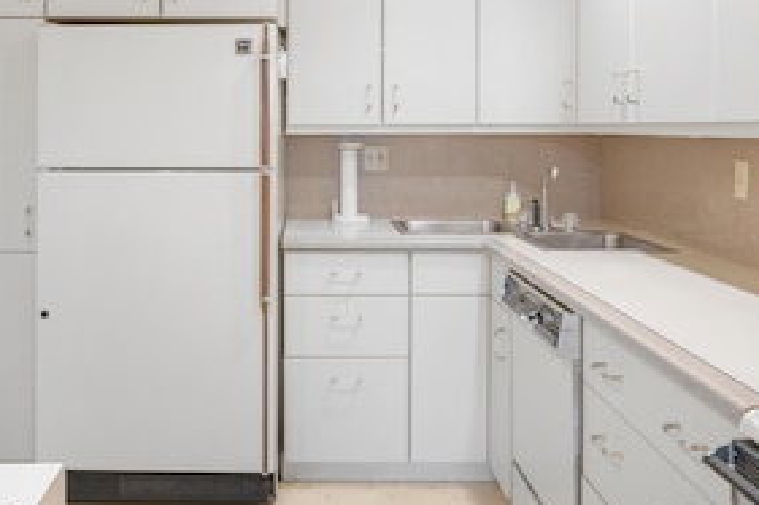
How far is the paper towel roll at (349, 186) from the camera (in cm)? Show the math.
Edges: (348, 141), (351, 222)
Physical size ≈ 33.5 cm
Apparent size = sqrt((351 - 348)^2 + (222 - 141)^2) = 81 px
Focal length ≈ 880 px
Depth = focal length * physical size / apparent size = 880 * 33.5 / 81 = 364.0 cm
